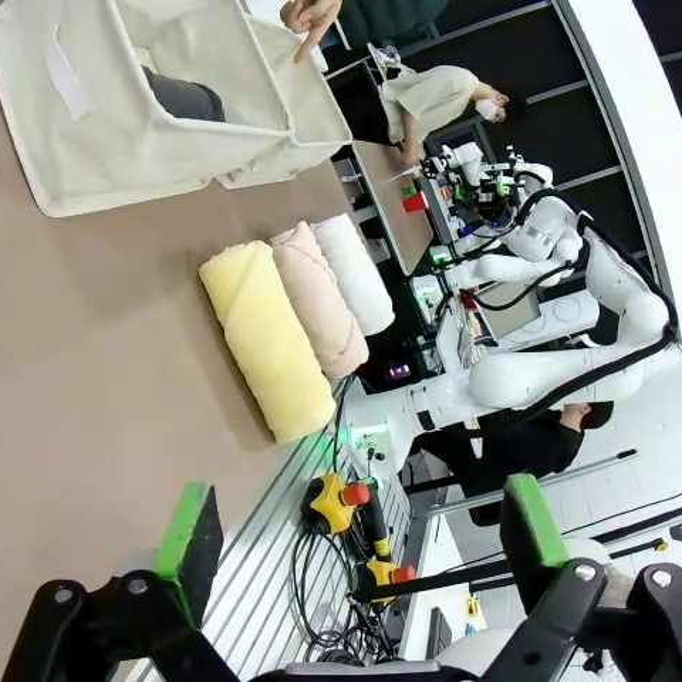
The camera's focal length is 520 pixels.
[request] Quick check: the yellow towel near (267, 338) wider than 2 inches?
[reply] yes
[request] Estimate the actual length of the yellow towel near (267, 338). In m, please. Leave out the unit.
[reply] 0.211
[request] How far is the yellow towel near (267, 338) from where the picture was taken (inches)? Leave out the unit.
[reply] 20.5
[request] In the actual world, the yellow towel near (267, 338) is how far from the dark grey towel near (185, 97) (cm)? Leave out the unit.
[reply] 26.3
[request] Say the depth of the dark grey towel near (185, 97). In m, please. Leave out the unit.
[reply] 0.455
